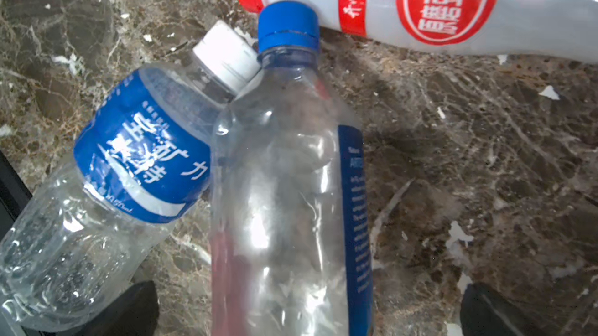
Question: is the blue-labelled bottle seen at x=128, y=173 to the right of the robot's gripper? Format: JSON
Answer: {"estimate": false}

Question: To reach the blue-capped bottle seen at x=284, y=196, does the blue-labelled bottle seen at x=128, y=173 need to go left or right, judging by the image? Format: JSON
Answer: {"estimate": "right"}

Question: In which vertical direction, as seen in the image, should the gripper move to get closer to the blue-capped bottle seen at x=284, y=196? Format: JSON
Answer: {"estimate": "up"}

